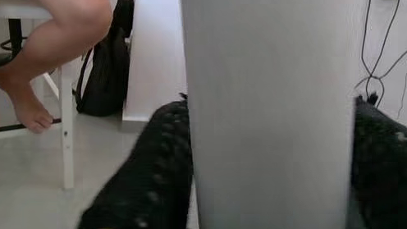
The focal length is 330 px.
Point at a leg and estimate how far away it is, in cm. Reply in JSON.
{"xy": [269, 88], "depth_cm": 5.9}
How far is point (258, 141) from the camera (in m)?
0.061
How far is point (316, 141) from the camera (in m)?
0.063
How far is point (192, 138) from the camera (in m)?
0.067
